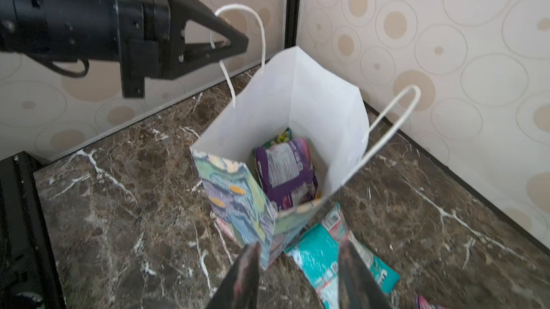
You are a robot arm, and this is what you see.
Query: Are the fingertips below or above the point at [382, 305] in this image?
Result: above
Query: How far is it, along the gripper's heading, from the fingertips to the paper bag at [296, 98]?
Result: 0.314 metres
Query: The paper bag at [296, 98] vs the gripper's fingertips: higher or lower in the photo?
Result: higher
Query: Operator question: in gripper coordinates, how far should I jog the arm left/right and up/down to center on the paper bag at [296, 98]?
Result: left: 0.004 metres; down: 0.052 metres
